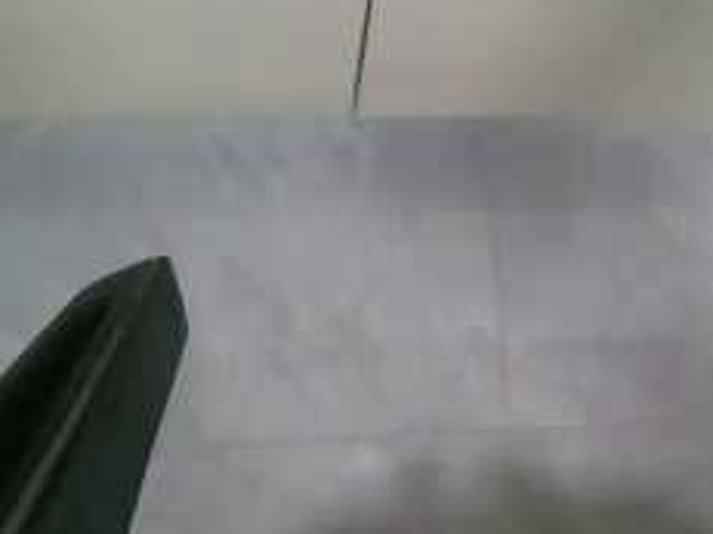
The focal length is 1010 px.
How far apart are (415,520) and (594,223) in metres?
0.28

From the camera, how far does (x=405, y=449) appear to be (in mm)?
771

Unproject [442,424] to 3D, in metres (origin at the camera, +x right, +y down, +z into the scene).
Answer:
(0.068, 0.122, 0.777)

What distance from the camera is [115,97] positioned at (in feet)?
2.23

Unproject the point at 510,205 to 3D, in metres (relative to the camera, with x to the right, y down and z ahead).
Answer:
(0.128, -0.050, 0.828)

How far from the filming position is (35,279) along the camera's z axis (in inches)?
30.66

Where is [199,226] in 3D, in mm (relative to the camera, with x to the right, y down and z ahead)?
(-118, -30, 802)

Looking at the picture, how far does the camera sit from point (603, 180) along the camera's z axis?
841 millimetres

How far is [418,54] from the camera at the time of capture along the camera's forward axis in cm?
65.1

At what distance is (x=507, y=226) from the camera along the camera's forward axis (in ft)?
2.70

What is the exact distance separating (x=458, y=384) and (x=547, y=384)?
2.85 inches

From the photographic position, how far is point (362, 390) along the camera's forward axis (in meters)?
0.78

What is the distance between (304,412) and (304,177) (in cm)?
18.6

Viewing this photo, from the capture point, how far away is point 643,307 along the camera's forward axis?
0.81m

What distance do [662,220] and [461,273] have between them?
0.593ft

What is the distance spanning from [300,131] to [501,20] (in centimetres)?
25.7

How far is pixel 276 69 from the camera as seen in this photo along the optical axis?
656 millimetres

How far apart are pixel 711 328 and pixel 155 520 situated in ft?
1.52
